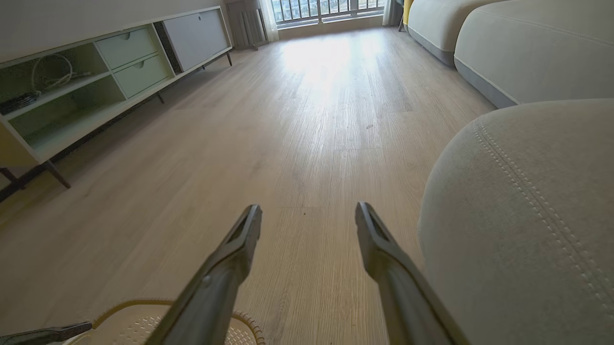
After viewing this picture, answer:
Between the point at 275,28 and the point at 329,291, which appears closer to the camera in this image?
the point at 329,291

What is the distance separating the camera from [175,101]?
1.739 m

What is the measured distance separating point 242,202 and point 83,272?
18.05 inches

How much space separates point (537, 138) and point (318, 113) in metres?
1.011

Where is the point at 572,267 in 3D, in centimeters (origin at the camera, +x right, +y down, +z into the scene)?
(17.7, 6.3, 14.9)

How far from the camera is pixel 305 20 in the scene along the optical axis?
3.272 meters

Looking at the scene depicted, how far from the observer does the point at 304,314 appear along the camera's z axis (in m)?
0.458

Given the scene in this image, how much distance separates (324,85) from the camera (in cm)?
149.4

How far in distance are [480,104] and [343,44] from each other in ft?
5.858

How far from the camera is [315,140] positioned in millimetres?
979

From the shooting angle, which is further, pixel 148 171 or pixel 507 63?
pixel 148 171

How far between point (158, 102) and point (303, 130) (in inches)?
53.98

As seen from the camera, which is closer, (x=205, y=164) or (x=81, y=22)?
(x=205, y=164)

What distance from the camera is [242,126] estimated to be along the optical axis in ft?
3.959

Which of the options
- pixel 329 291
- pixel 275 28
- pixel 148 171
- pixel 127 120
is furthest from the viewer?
pixel 275 28

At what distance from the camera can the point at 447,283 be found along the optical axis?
300 millimetres

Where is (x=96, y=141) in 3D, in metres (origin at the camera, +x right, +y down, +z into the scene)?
(-1.243, -0.184, 1.372)

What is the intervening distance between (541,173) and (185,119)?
5.112ft

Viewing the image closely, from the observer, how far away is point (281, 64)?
211.4cm

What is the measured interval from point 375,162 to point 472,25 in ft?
2.835

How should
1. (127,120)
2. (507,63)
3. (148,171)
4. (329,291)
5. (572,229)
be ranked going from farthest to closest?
(127,120) → (148,171) → (507,63) → (329,291) → (572,229)

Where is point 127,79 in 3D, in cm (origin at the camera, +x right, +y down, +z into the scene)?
(-96.8, -50.1, 125.8)

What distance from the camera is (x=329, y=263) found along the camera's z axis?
1.757 ft
